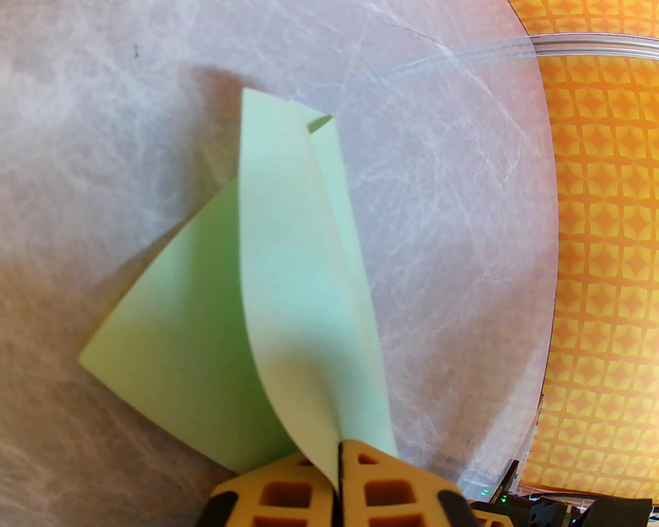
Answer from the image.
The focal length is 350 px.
distance from the paper plane @ 288,288 to the spot at pixel 235,321 in cm? 1.3cm
distance from the spot at pixel 547,476 to the spot at pixel 332,475 in cm? 85.7cm
distance from the spot at pixel 551,209 to the spot at pixel 371,100 in cm? 41.6cm
distance from the spot at pixel 560,433 to the spot at pixel 256,379 in cm? 78.9cm
What's the z-distance of the paper plane @ 288,288 from the camera in cm? 7.1cm
